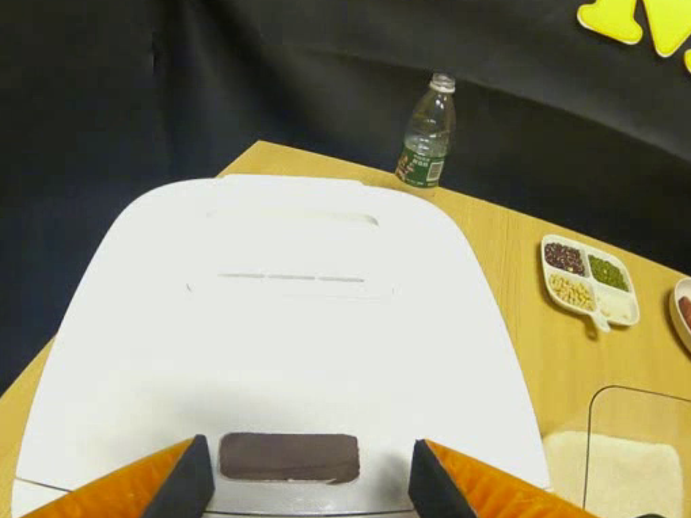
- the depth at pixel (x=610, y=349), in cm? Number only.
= 40.8
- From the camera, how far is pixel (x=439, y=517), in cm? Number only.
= 11.2
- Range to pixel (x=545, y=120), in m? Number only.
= 0.575
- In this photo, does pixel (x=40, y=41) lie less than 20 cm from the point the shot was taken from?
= nope
